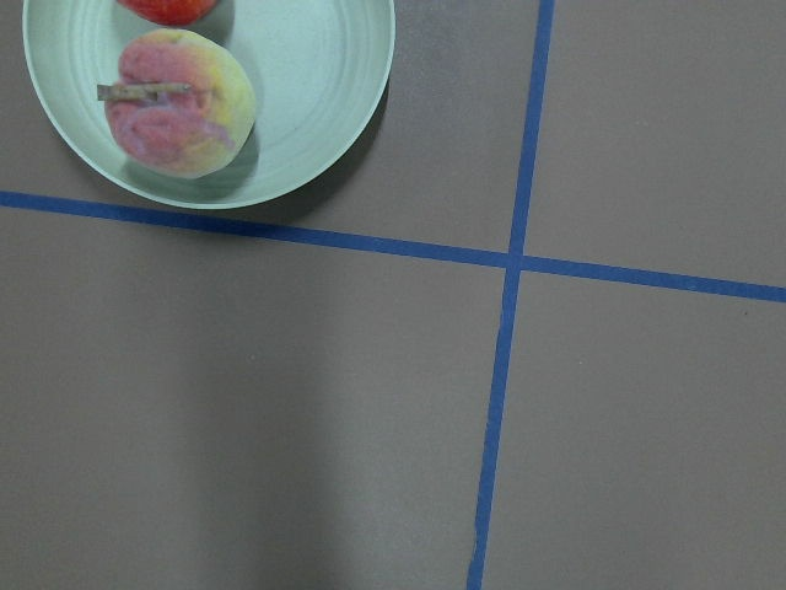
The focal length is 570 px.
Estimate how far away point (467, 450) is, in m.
0.392
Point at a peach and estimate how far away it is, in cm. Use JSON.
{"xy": [184, 134], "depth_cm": 30.5}
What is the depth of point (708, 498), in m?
0.400
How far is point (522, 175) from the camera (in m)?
0.390
